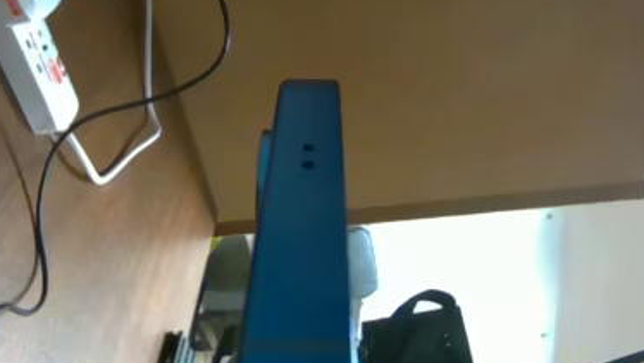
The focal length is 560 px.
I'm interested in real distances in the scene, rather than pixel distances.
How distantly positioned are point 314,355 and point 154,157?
0.733 m

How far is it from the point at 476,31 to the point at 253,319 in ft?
2.721

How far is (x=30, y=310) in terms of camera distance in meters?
0.457

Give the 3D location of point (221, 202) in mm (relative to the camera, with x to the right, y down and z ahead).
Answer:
(-188, 38, 1036)

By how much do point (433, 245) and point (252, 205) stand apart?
2393 mm

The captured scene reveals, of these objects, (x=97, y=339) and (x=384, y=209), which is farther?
(x=384, y=209)

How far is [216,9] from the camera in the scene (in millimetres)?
850

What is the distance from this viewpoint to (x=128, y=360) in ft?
2.018

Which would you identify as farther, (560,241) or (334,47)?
(560,241)

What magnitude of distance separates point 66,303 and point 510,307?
10.987ft

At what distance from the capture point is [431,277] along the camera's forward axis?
3400 millimetres

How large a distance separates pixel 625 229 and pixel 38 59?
3322 mm

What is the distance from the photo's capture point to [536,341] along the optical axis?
3.617m

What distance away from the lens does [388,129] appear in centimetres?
94.3

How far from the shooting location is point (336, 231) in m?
0.101

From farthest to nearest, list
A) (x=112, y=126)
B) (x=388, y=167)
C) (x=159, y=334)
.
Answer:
(x=388, y=167) → (x=159, y=334) → (x=112, y=126)

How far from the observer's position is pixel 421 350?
0.984 feet

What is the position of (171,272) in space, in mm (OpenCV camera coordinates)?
(-211, 127, 777)

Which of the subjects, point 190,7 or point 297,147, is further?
point 190,7

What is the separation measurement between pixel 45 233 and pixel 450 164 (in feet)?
2.232

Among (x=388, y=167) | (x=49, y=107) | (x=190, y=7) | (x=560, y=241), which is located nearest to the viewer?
(x=49, y=107)

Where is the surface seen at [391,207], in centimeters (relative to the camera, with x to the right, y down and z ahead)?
(12.7, 4.7, 103.0)

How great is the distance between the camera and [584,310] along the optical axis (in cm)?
345.8
